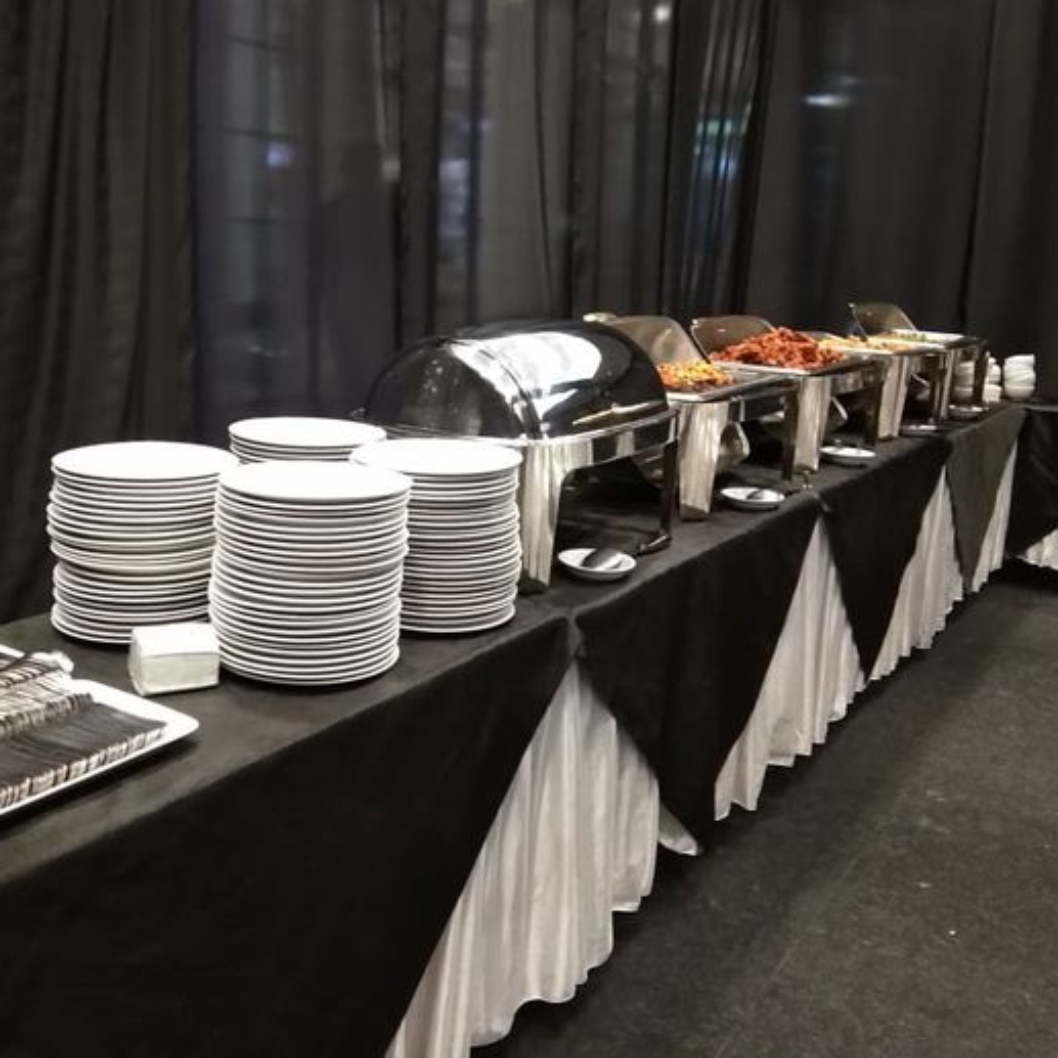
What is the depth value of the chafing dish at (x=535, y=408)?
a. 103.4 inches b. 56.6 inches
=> a.
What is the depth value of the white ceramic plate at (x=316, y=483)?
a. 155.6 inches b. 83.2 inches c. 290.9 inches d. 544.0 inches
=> b.
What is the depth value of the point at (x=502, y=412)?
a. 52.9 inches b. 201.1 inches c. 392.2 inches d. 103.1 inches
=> d.
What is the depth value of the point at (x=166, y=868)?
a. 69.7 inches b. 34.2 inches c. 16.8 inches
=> a.
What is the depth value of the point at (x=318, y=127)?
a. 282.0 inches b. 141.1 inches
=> b.
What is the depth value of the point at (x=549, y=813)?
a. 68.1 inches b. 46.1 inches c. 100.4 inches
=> c.
